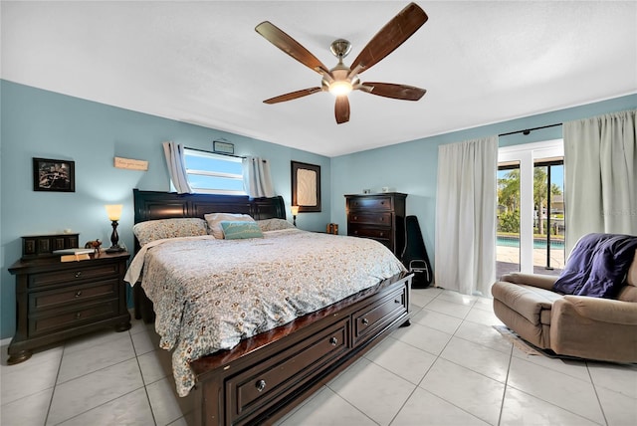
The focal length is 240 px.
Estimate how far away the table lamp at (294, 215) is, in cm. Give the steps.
Opposite edges: (296, 205), (294, 226)
Physical span ≈ 40.3 cm
Span in the image = sqrt((296 - 294)^2 + (226 - 205)^2) = 21 px
Depth = focal length * physical span / span in the image = 240 * 40.3 / 21 = 460.6 cm
